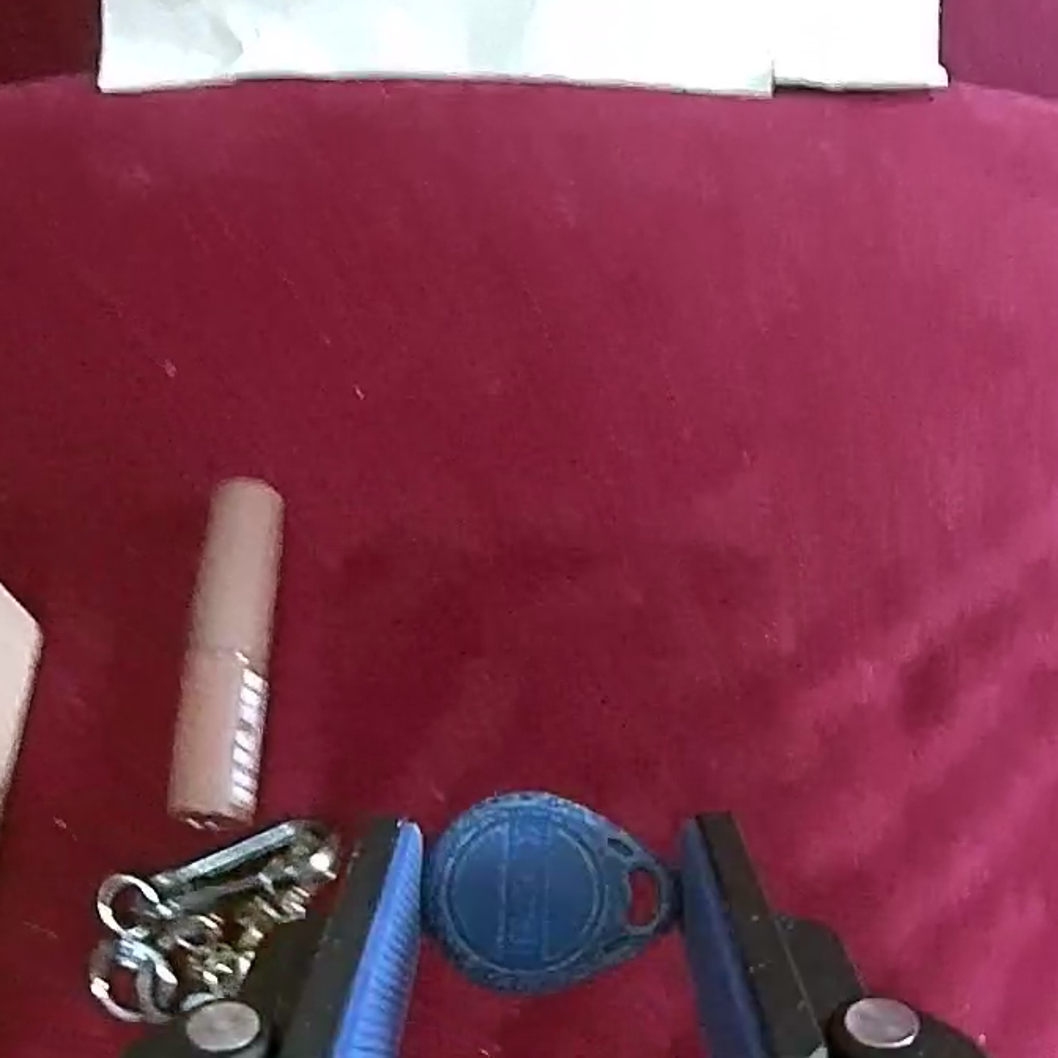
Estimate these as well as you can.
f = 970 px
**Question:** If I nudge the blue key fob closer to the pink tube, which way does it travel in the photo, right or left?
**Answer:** Left

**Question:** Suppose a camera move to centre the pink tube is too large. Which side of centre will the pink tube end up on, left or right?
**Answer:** Right

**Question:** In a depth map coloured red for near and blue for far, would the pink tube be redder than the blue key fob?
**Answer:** No

